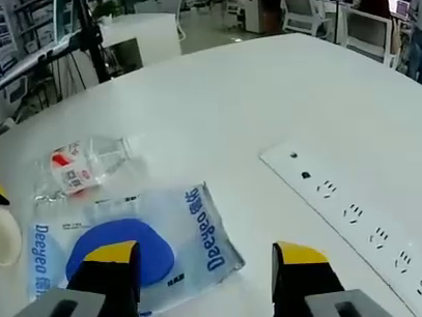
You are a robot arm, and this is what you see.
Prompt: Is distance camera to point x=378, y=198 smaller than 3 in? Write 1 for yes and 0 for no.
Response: 0

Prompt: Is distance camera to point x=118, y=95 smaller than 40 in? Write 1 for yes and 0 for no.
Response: 1

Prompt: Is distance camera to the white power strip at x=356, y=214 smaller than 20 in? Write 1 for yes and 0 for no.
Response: 1

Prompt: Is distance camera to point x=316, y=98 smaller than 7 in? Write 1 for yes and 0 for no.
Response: 0

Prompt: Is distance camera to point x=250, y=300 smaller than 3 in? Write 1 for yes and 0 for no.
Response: 0

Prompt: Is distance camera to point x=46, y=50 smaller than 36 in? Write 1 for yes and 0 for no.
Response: 1

